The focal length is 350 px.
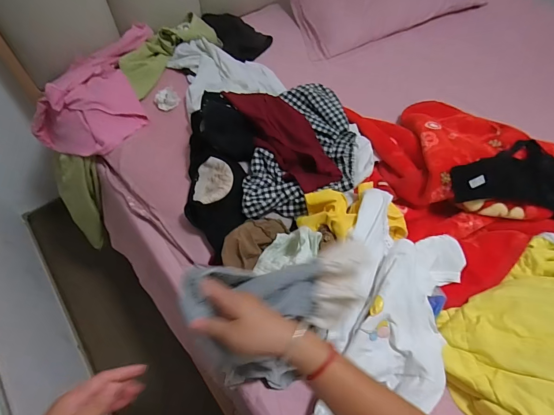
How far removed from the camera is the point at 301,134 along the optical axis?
2.561 feet

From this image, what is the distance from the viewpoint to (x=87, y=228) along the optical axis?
1.099 meters

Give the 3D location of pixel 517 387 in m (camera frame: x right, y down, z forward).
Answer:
(0.406, 0.304, 0.598)

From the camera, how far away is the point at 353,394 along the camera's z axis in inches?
13.03

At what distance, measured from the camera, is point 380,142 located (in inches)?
35.70

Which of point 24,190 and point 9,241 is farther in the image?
point 24,190

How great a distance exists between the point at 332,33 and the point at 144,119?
0.729 metres

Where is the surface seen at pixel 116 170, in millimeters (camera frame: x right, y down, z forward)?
(-398, -92, 877)

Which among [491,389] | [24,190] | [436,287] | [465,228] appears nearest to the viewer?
[491,389]

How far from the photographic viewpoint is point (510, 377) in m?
0.610

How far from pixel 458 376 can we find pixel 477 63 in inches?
41.61

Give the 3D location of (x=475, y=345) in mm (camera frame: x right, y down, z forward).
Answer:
(365, 255, 652)

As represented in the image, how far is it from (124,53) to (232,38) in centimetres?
34.1

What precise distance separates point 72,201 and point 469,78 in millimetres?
1345

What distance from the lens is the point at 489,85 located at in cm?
120.9

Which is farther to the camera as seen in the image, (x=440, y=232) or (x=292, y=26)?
(x=292, y=26)

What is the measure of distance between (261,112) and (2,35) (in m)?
0.755

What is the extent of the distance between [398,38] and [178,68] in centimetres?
77.3

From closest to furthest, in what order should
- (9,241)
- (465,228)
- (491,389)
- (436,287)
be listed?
(491,389) → (436,287) → (465,228) → (9,241)

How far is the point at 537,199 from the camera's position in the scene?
2.642ft

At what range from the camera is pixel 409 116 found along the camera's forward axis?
0.967 m

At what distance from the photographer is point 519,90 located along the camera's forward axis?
1180mm

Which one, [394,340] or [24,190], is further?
[24,190]
